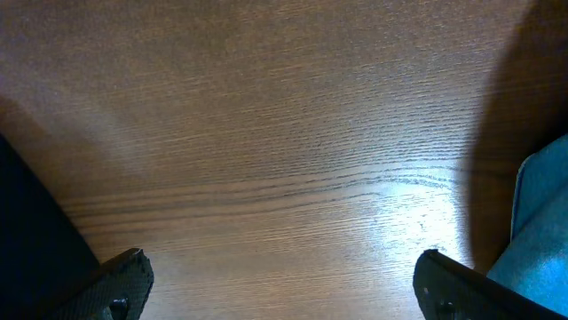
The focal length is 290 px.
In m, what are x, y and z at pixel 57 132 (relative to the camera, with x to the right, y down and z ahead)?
(-0.163, -0.020, 0.208)

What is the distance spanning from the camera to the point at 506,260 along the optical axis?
209 mm

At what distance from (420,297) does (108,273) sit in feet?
0.306

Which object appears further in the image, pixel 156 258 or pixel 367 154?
pixel 156 258

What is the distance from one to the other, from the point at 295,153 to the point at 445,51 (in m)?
0.118

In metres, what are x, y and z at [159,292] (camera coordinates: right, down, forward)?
(-0.113, 0.124, 0.264)

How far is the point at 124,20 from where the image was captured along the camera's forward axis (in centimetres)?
18.0

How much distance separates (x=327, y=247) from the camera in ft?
0.790

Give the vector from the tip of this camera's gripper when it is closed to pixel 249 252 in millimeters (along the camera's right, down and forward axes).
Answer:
(-27, 44, 149)

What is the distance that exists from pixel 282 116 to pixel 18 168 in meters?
0.204

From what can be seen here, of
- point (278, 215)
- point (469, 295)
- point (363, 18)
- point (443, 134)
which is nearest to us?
point (469, 295)

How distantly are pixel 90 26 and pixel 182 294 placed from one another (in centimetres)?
22.7

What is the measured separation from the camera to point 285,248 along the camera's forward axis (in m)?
0.242

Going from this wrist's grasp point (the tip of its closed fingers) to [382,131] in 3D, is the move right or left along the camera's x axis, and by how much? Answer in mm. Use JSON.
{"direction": "right", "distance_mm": 72}

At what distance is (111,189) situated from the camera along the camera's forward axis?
22.5 centimetres

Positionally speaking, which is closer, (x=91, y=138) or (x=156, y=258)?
(x=91, y=138)

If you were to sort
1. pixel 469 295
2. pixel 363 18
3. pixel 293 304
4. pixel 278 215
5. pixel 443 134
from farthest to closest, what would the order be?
pixel 293 304 > pixel 278 215 > pixel 443 134 > pixel 363 18 > pixel 469 295

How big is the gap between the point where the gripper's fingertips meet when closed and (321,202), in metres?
0.133

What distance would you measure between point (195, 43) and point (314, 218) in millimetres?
153

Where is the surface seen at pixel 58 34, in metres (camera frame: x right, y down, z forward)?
(-0.144, -0.080, 0.183)

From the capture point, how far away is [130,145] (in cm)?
21.0

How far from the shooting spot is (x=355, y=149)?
20.8cm

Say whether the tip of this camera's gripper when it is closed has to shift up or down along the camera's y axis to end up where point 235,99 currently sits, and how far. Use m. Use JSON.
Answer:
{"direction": "up", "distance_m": 0.076}

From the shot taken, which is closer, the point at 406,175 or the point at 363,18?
the point at 363,18

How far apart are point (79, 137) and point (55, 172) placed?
3.9 cm

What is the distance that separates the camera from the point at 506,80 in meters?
0.188

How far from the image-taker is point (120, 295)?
8.0 centimetres
